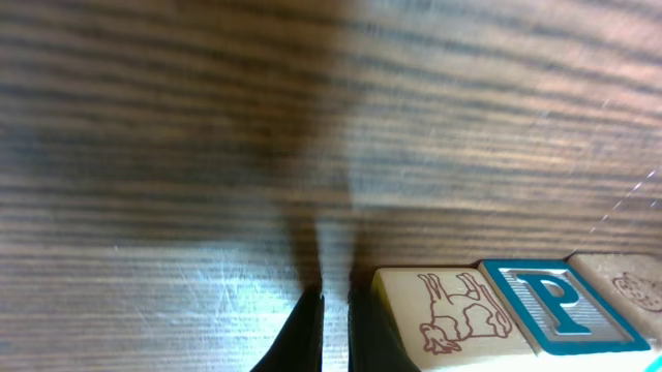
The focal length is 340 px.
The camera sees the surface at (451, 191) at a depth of 8.2 centimeters.
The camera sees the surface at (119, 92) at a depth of 6.0 centimeters.
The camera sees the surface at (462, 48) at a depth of 6.4 centimeters.
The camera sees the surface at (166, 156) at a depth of 6.8 centimeters.
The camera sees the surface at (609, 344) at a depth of 8.0 centimeters.
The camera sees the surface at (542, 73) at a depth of 6.9 centimeters.
